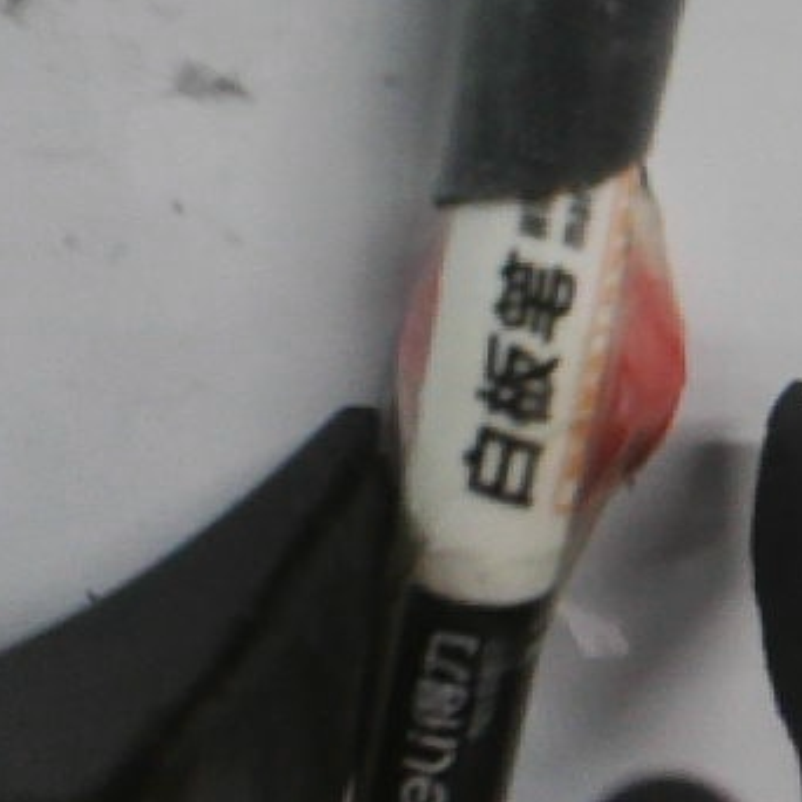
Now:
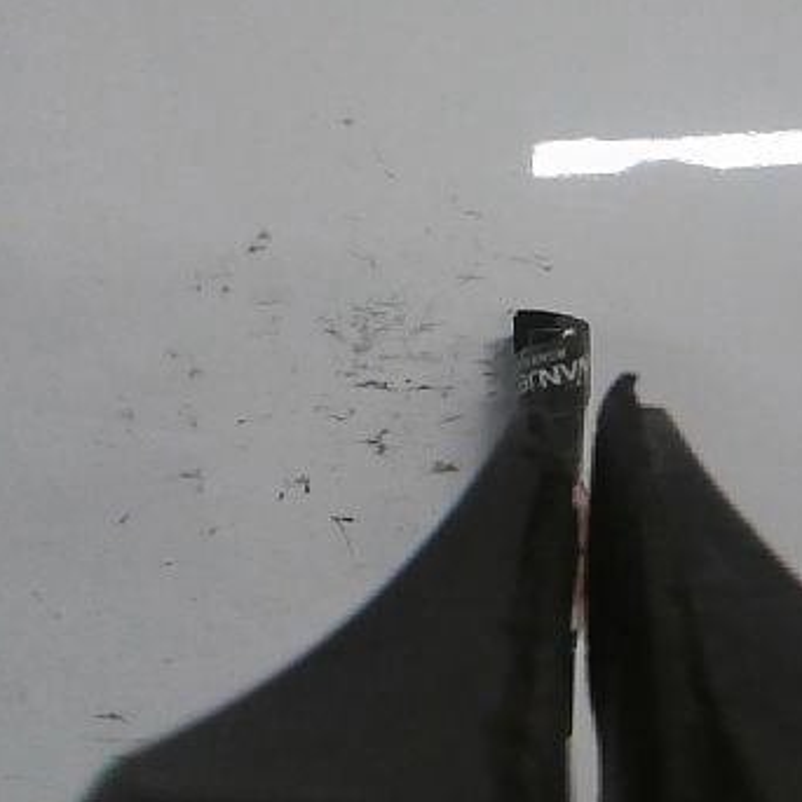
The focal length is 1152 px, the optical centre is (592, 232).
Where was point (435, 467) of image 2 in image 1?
[180, 81]
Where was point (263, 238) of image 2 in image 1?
out of view
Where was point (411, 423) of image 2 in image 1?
out of view
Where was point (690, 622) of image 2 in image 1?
on the gripper
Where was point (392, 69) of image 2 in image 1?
out of view
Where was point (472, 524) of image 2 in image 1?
on the gripper
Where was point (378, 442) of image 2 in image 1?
out of view
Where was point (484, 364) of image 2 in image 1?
out of view
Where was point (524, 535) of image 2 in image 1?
on the gripper
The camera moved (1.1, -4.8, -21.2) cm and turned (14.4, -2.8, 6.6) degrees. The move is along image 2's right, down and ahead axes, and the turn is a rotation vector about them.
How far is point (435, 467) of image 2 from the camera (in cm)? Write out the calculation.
In image 1: (180, 81)
Lens distortion: small
With the camera's turn undone = (180, 81) rotated by (-14.4, 2.8, -6.6) degrees = (243, 416)
Shift in x = 243 - 435 = -192 px
Pixels from centre = 243 - 592 = -349 px
Depth = (focal length · move right - pixels from centre · move ahead) / shift = (1152 · 1.1 - (-349) · (-21.2)) / (-192) = (1267.2 - 7398.8) / (-192) = -6131.6 / (-192) = 31.9 cm
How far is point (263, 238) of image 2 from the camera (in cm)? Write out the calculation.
In image 1: out of view, so can't triangulate
Depth by eye ≈ 31.8 cm
